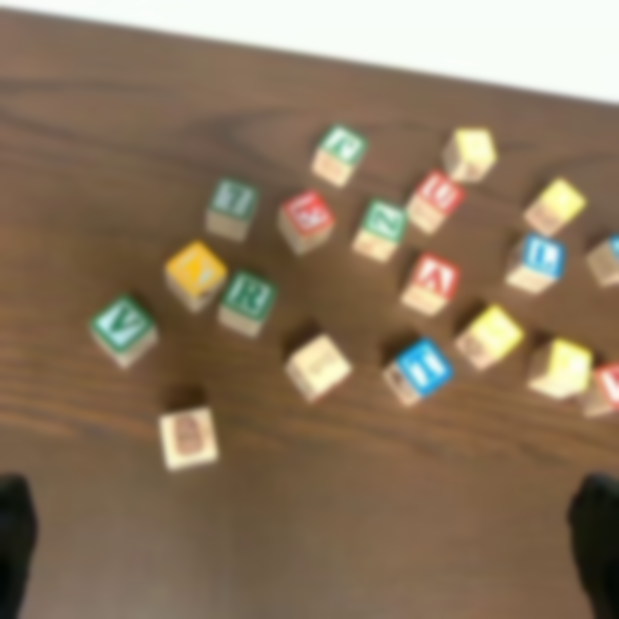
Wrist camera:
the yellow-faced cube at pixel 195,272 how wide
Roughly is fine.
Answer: 4 cm
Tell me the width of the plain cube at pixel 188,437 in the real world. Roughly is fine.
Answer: 3 cm
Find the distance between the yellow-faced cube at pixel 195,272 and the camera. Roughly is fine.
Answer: 37 cm
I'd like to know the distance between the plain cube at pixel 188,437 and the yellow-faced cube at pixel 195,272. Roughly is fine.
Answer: 11 cm
